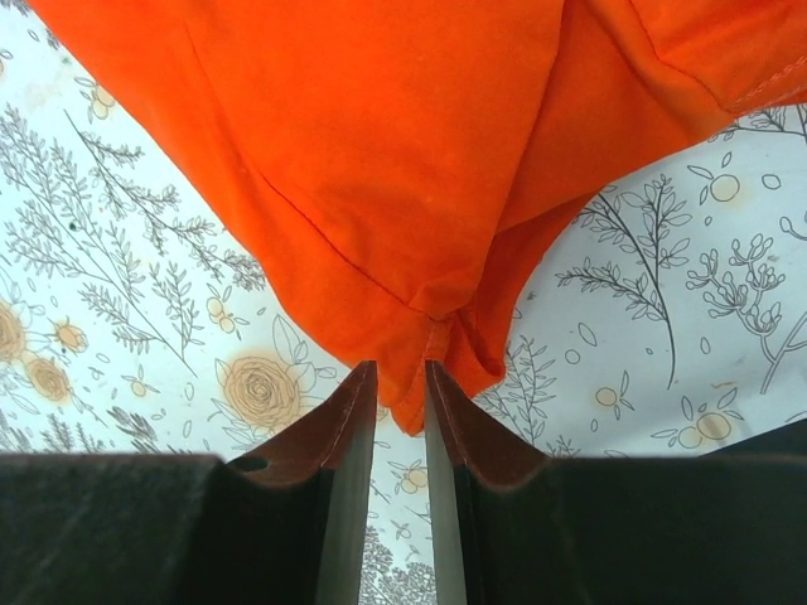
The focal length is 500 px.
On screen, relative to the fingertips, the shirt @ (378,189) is higher.
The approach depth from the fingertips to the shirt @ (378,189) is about 7 cm.
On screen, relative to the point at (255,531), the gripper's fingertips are higher.
